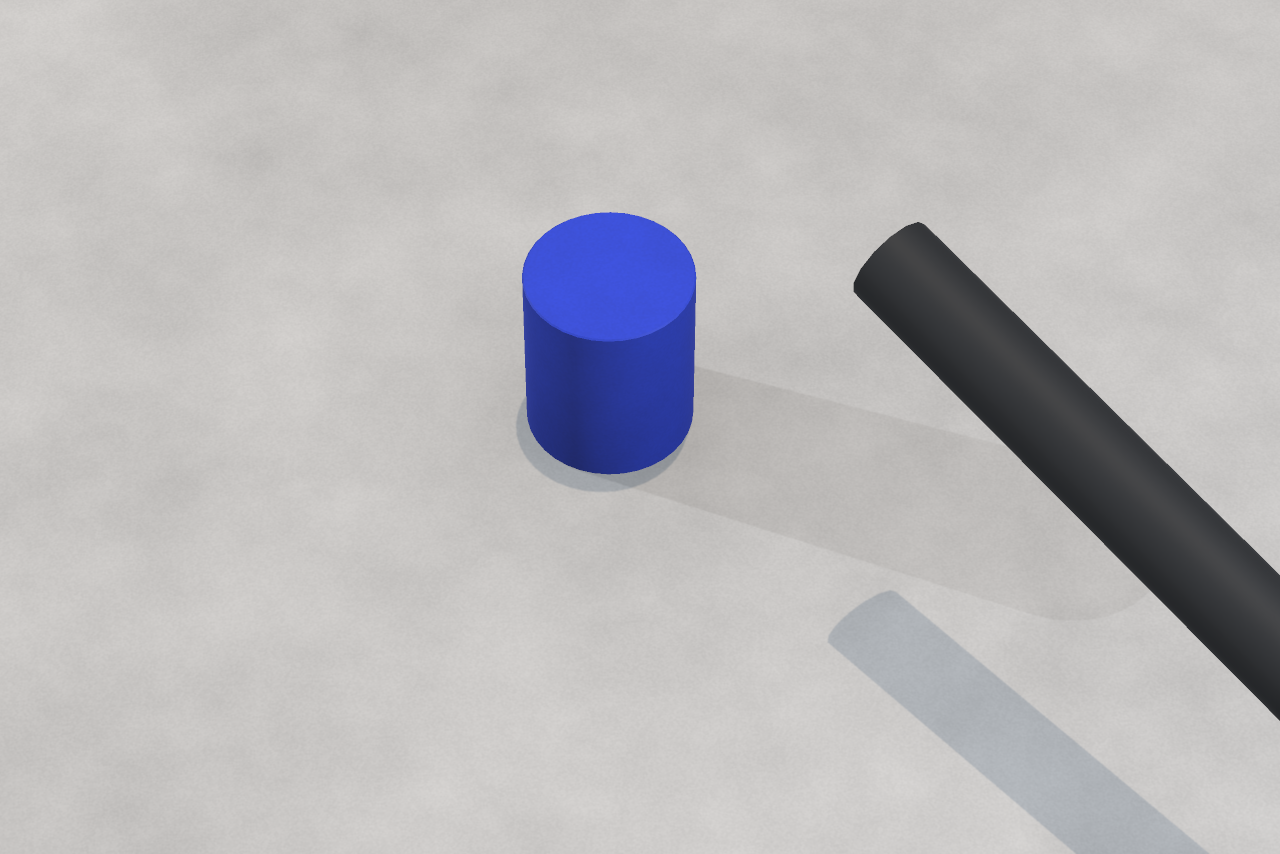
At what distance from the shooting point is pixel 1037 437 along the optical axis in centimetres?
76.3

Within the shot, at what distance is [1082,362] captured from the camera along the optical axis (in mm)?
922

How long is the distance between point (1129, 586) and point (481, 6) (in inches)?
10.47

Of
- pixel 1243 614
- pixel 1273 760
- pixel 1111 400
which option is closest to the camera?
pixel 1243 614

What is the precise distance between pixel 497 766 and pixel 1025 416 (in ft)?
0.535

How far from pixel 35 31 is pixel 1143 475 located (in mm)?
391

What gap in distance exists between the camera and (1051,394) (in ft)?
2.503

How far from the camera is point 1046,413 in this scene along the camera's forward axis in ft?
2.500

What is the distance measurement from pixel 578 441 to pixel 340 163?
0.419 ft

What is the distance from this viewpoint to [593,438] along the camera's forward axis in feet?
2.909

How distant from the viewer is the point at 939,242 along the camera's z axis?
78.3cm

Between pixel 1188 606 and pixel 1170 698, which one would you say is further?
pixel 1170 698

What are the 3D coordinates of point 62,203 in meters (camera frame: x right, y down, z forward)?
(-0.157, -0.061, 0.958)

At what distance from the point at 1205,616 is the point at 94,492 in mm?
298

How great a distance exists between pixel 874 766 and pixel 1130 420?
0.129 meters

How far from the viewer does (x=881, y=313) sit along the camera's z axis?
0.783 m

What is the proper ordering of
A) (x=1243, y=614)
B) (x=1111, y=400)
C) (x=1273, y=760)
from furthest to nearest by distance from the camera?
(x=1111, y=400) > (x=1273, y=760) > (x=1243, y=614)

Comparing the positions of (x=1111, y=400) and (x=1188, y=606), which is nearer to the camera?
(x=1188, y=606)

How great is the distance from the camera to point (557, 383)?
876 mm

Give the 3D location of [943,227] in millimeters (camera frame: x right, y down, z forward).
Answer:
(82, -54, 953)

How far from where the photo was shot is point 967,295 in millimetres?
774

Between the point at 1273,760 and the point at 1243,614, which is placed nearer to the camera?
the point at 1243,614

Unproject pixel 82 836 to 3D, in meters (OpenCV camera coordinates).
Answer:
(-0.131, 0.096, 0.828)
